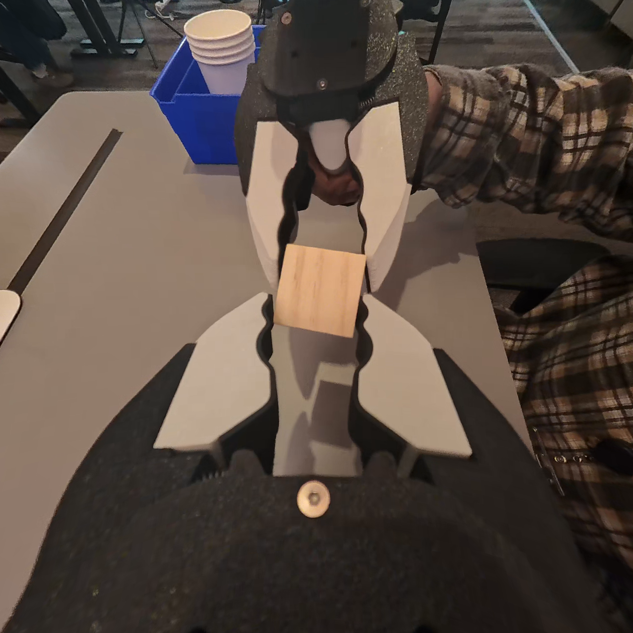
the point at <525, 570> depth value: 0.041 meters
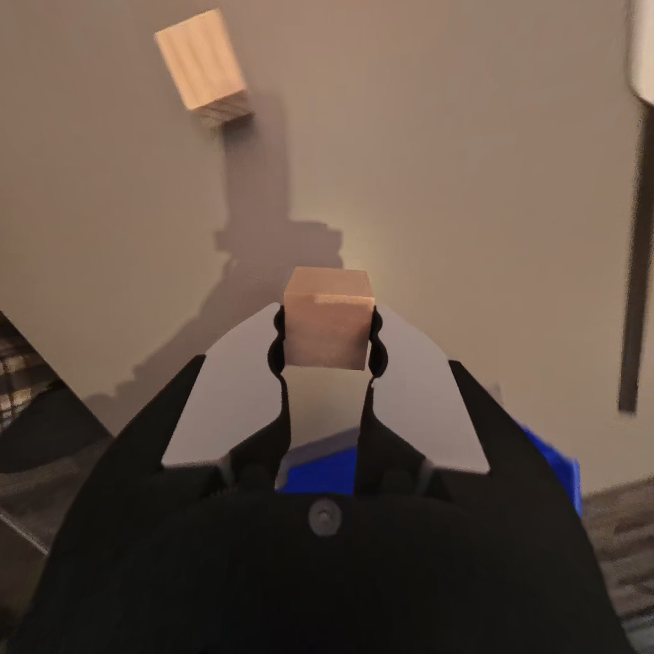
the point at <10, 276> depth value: 0.238 meters
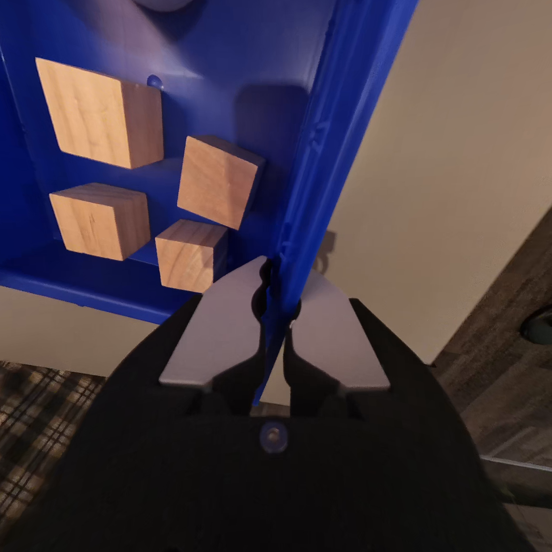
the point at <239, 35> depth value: 0.120 meters
